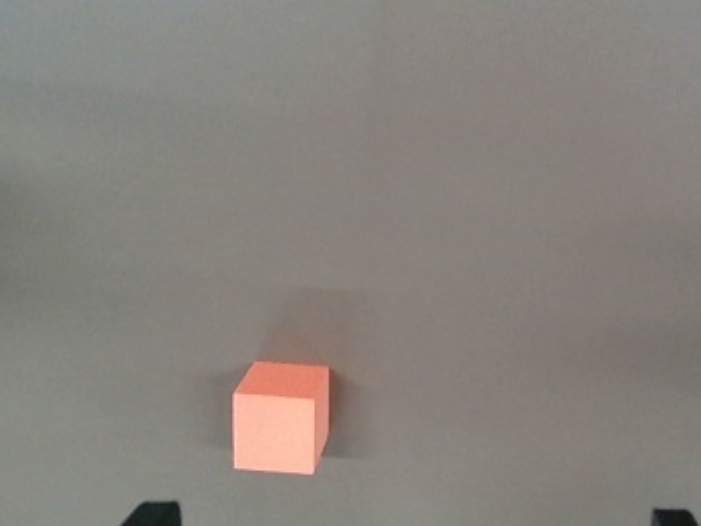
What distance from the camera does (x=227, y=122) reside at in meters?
0.60

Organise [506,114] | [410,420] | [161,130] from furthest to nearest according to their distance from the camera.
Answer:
1. [410,420]
2. [161,130]
3. [506,114]

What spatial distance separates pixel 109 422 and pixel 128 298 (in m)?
0.11

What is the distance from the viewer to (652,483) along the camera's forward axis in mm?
645

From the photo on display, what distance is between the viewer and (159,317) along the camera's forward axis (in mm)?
661

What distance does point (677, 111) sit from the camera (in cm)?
55.1

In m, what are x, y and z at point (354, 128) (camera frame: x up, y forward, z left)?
(0.100, 0.591, -0.004)

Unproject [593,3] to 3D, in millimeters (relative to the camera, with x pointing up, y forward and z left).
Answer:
(184, 537, -171)

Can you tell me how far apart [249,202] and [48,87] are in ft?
0.55

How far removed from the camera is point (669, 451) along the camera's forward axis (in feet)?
2.08

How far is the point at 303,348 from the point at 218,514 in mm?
175

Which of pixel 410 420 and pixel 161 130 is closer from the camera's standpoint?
pixel 161 130

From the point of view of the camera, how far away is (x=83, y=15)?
1.953 feet

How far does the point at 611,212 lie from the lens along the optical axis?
58.1cm

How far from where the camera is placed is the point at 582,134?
1.859 ft

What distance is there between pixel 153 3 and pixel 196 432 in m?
0.34

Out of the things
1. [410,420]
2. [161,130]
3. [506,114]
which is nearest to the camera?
[506,114]

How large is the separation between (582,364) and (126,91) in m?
0.41

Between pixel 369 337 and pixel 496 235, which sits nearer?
pixel 496 235

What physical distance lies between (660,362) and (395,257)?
22.8 cm

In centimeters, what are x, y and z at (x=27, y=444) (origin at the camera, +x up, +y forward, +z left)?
(-15.1, 71.4, 26.4)

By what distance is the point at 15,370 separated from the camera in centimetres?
69.4

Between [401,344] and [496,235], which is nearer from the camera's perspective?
[496,235]
